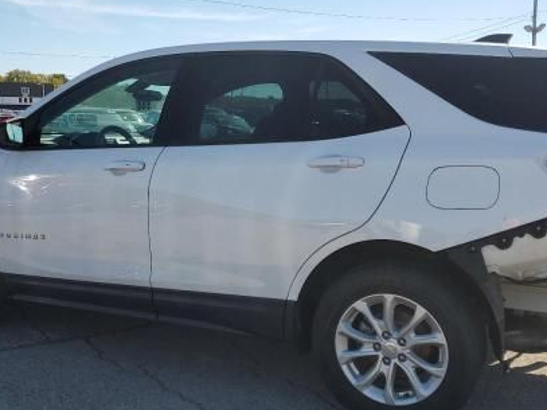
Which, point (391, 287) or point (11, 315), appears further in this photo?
point (11, 315)

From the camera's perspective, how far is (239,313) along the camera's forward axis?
12.2 ft

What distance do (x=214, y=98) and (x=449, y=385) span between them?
77.3 inches

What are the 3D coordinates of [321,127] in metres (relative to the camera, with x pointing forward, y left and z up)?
(3.60, -0.25, 0.40)

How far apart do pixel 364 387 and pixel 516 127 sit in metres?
1.44

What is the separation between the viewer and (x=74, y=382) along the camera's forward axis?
12.9ft

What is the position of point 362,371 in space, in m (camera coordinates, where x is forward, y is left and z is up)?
(3.53, -0.45, -0.85)

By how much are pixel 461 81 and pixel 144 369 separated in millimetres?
2423

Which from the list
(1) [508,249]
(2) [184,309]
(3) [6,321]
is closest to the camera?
(1) [508,249]

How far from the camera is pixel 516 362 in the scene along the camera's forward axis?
4.39 m

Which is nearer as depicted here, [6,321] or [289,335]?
[289,335]

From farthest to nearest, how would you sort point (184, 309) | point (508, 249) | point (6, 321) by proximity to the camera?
point (6, 321) > point (184, 309) > point (508, 249)

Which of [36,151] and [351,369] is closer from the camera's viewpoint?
[351,369]

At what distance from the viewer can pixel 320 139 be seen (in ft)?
11.7

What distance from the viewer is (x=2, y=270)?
4470 millimetres

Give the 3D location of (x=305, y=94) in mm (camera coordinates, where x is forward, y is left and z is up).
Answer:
(3694, -168, 572)

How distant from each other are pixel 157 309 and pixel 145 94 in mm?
1259

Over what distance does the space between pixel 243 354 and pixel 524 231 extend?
2.04 metres

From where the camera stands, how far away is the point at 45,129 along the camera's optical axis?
4.38 metres

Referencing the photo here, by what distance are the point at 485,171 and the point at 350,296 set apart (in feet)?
2.84

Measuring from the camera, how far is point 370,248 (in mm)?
3444

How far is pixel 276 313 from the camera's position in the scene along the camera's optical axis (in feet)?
11.9

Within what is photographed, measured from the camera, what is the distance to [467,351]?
324cm
